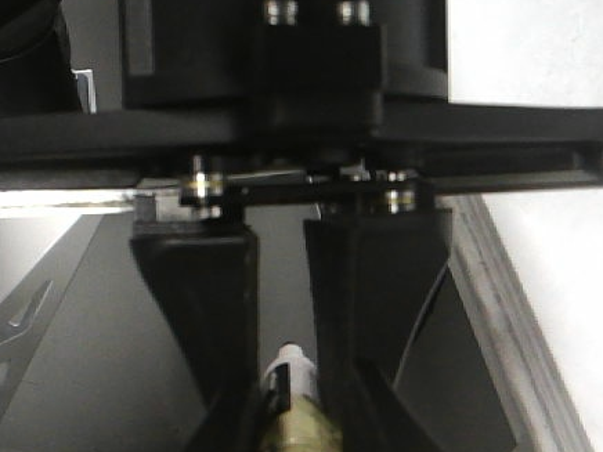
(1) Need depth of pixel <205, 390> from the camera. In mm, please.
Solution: 144
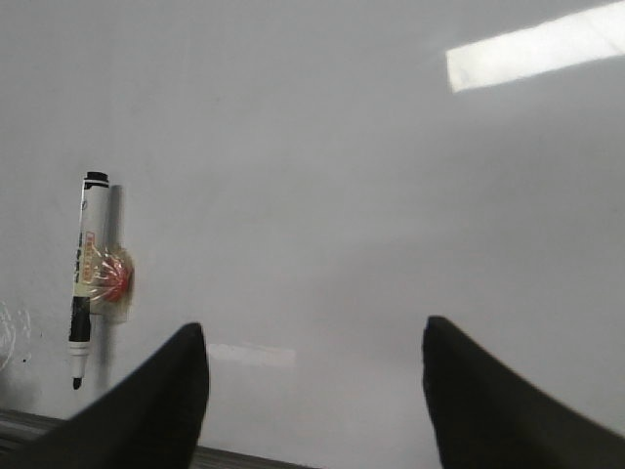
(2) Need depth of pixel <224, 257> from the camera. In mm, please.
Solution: 297
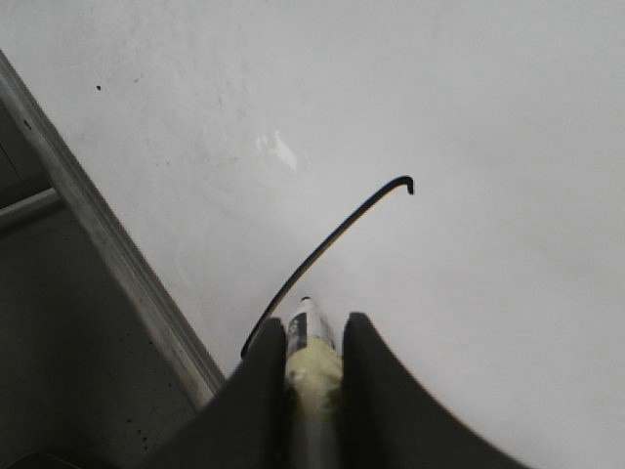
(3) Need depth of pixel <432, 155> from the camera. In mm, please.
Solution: 185
